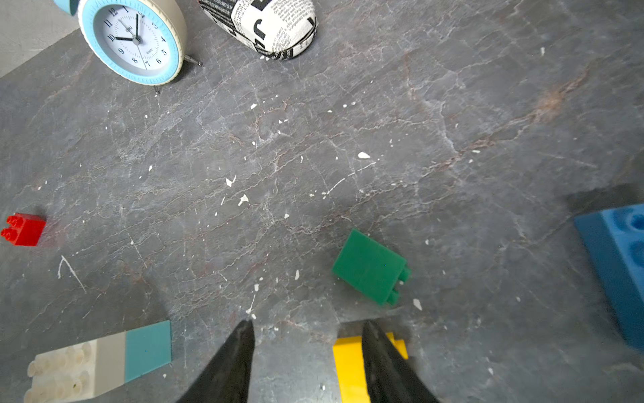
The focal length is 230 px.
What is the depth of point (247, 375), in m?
0.087
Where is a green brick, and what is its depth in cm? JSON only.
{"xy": [367, 265], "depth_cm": 14.6}
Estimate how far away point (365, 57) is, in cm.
19.7
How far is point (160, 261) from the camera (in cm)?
22.1
